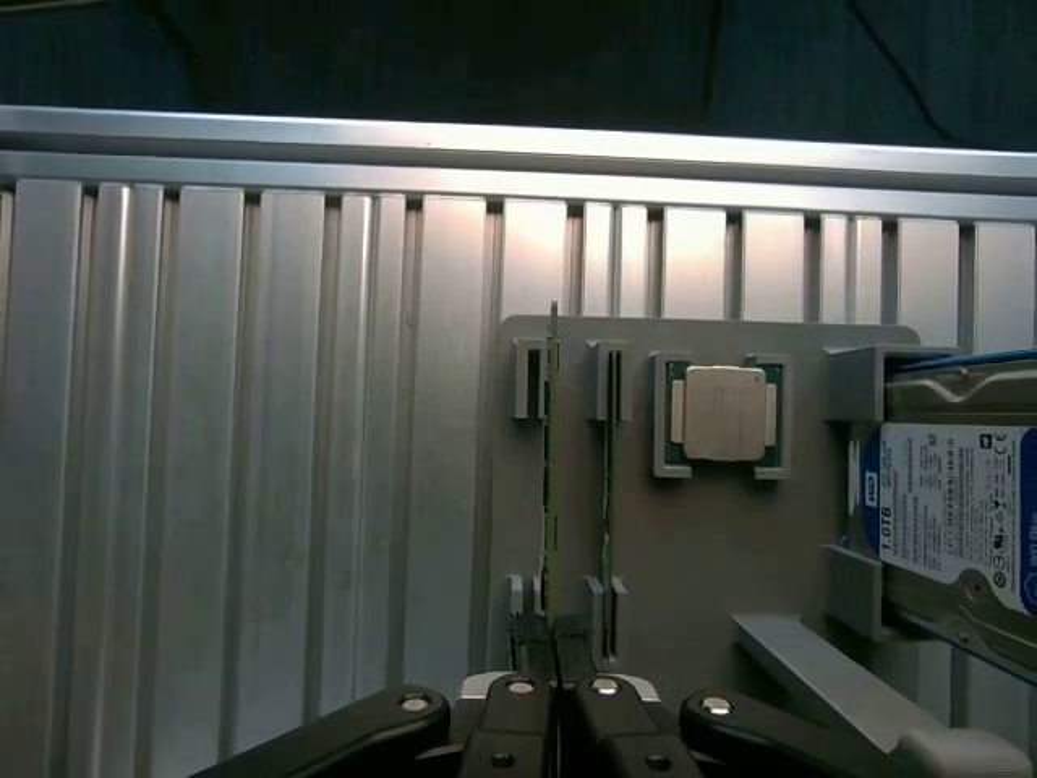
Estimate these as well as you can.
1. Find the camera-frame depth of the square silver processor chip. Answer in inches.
11.5
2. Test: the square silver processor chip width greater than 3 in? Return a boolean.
false
